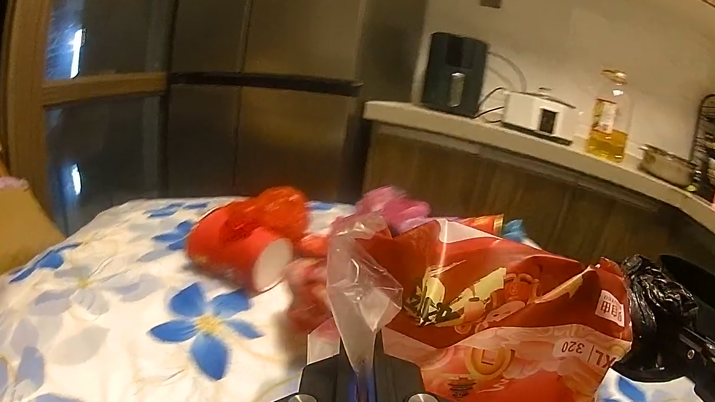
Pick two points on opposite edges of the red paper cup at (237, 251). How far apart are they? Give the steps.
True size ≈ 5.6 cm
Endpoints: (224, 276), (253, 223)
Apparent size = √((253 − 224)² + (276 − 223)²) = 60 px
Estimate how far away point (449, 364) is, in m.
0.115
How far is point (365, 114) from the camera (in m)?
1.005
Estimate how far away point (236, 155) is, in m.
1.074
